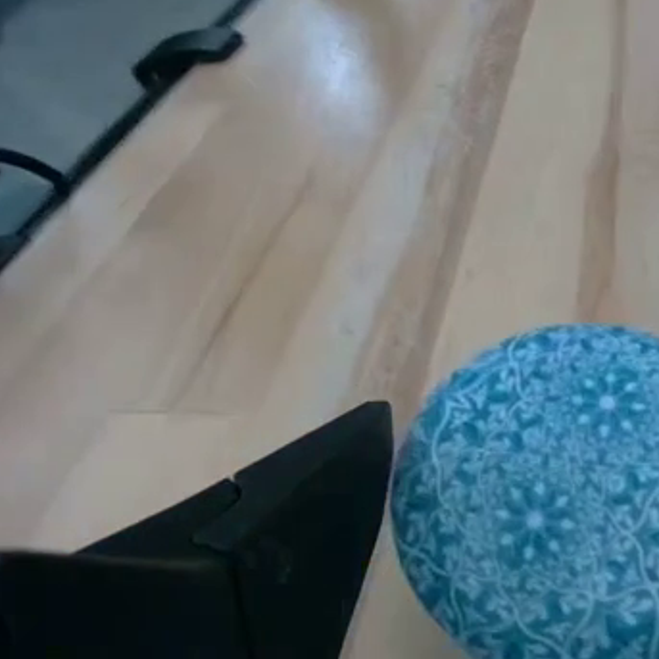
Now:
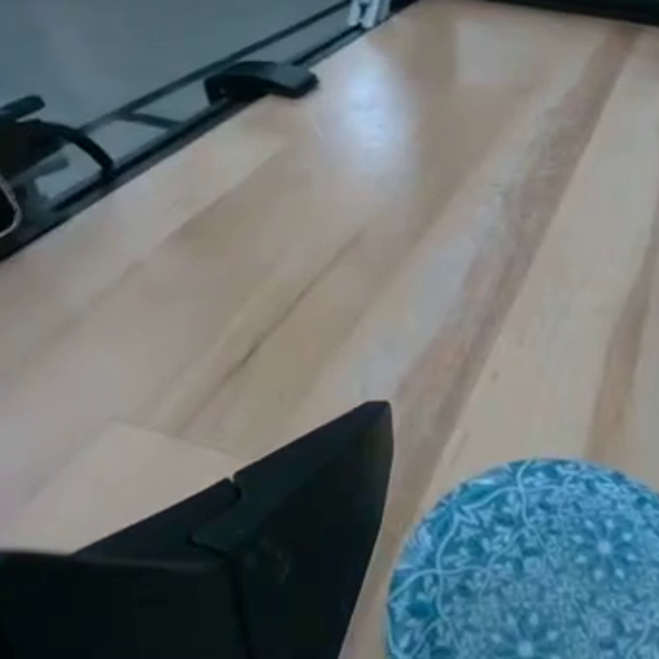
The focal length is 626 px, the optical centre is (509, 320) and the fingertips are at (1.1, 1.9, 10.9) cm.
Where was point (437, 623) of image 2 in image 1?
[438, 511]
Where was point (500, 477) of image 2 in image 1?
[491, 357]
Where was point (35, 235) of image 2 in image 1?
[3, 262]
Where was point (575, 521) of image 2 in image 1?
[573, 383]
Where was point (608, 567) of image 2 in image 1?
[613, 421]
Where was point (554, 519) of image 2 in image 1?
[550, 386]
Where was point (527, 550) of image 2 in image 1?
[525, 422]
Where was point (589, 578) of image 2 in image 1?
[594, 436]
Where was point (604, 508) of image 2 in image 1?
[602, 363]
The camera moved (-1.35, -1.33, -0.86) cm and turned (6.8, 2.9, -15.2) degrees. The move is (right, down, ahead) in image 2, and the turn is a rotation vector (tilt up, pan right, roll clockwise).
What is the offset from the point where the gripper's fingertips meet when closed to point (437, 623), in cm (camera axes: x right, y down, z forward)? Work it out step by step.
Same point in image 1: (438, 511)
Lens distortion: small
With the camera's turn undone = (438, 511) rotated by (-6.8, -2.9, 15.2) degrees = (342, 566)
Disparity in x = 342 - 437 = -95 px
Pixels from centre = 342 - 509 = -167 px
Depth = (focal length × move right - pixels from centre × move ahead) / disparity = (626 × (-1.35) - (-167) × (-0.86)) / (-95) = (-845.1 - 143.62) / (-95) = -988.72 / (-95) = 10.4 cm
Right of the camera = (x - centre x) × depth / focal length = (437 - 509) × 10.4 / 626 = -1.2 cm
Down from the camera = (y - centre y) × depth / focal length = (623 - 320) × 10.4 / 626 = 5.0 cm
From the fingertips = (right, down, depth) - fingertips = (-1.2, 5.0, 10.4) - (1.1, 1.9, 10.9) = (-2.3, 3.1, -0.5) cm
Between the fingers? no
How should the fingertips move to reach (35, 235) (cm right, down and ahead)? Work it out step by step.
Same point in image 1: (3, 262)
Lens distortion: small
With the camera's turn undone = (3, 262) rotated by (-6.8, -2.9, 15.2) degrees = (-18, 197)
Disparity in x = -18 - 35 = -53 px
Pixels from centre = -18 - 509 = -527 px
Depth = (focal length × move right - pixels from centre × move ahead) / disparity = (626 × (-1.35) - (-527) × (-0.86)) / (-53) = (-845.1 - 453.22) / (-53) = -1298.32 / (-53) = 24.5 cm
Right of the camera ≈ -18.8 cm
Down from the camera ≈ -3.4 cm
From the fingertips = (right, down, depth) - fingertips = (-18.8, -3.4, 24.5) - (1.1, 1.9, 10.9) = (-19.9, -5.3, 13.6) cm
Between the fingers? no
